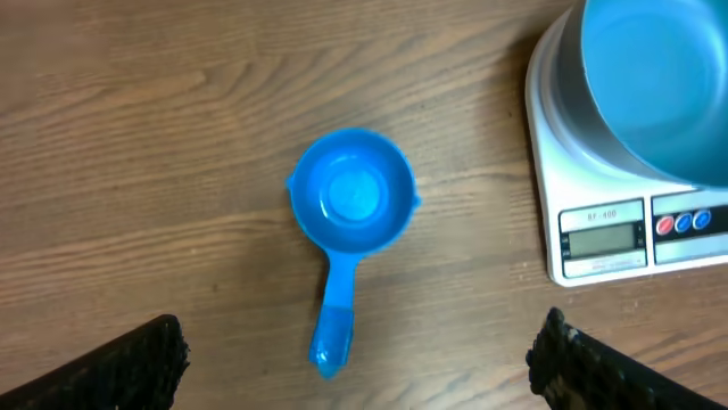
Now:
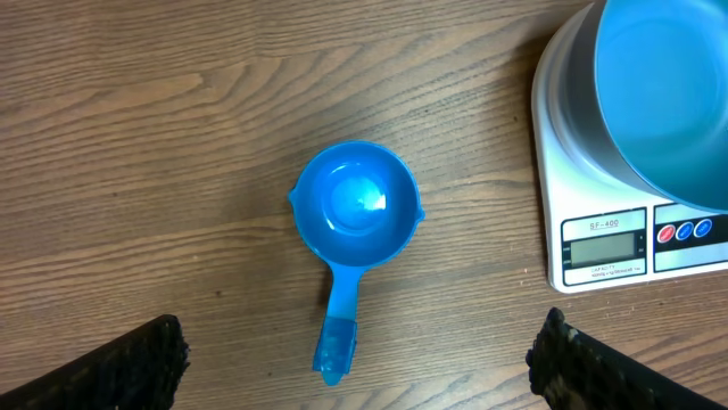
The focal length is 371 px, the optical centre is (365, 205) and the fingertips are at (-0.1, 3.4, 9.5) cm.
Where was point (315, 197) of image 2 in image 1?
[311, 187]
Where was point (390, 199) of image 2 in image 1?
[387, 188]
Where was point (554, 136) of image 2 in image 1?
[549, 128]
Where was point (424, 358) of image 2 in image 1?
[423, 356]
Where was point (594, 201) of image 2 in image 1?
[591, 190]
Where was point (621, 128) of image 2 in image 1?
[615, 116]
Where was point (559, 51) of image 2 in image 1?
[549, 46]
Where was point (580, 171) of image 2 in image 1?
[576, 162]
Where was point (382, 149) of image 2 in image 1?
[377, 137]
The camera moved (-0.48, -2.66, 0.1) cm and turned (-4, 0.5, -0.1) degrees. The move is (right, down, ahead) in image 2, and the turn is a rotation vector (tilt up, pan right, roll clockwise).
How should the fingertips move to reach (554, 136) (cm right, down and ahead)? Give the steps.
In image 1: (549, 128)
Lens distortion: small
With the camera's turn undone = (549, 128) rotated by (4, -0.5, 0.1) degrees = (548, 101)
Disparity in y = 101 - 136 = -35 px
Pixels from centre = 101 - 205 = -104 px
Depth = (focal length × move down - pixels from centre × move ahead) / disparity = (371 × (-2.66) - (-104) × 0.1) / (-35) = (-986.86 - (-10.4)) / (-35) = -976.46 / (-35) = 27.9 cm
Right of the camera ≈ 14.4 cm
Down from the camera ≈ -5.3 cm
Offset = (right, down, depth) - fingertips = (14.4, -5.3, 27.9) - (-0.1, 3.4, 9.5) = (14.5, -8.7, 18.4) cm
Between the fingers? no
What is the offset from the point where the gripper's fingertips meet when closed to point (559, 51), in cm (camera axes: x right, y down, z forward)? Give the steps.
In image 1: (549, 46)
Lens distortion: small
With the camera's turn undone = (549, 46) rotated by (4, -0.5, 0.1) degrees = (551, 15)
Disparity in y = 15 - 51 = -36 px
Pixels from centre = 15 - 205 = -190 px
Depth = (focal length × move down - pixels from centre × move ahead) / disparity = (371 × (-2.66) - (-190) × 0.1) / (-36) = (-986.86 - (-19)) / (-36) = -967.86 / (-36) = 26.9 cm
Right of the camera ≈ 14.2 cm
Down from the camera ≈ -11.3 cm
Offset = (right, down, depth) - fingertips = (14.2, -11.3, 26.9) - (-0.1, 3.4, 9.5) = (14.3, -14.7, 17.4) cm
Between the fingers? no
